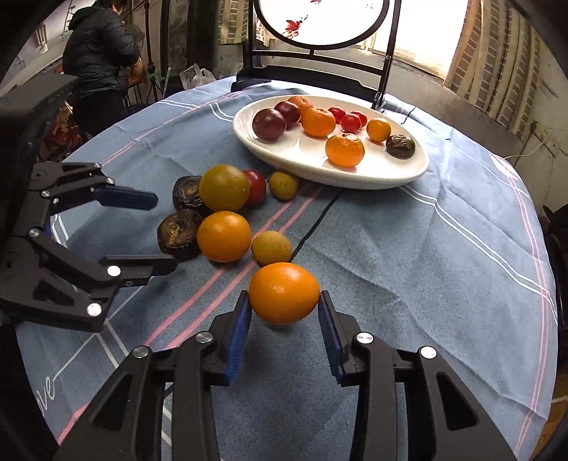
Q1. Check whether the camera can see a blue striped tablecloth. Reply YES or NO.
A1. YES

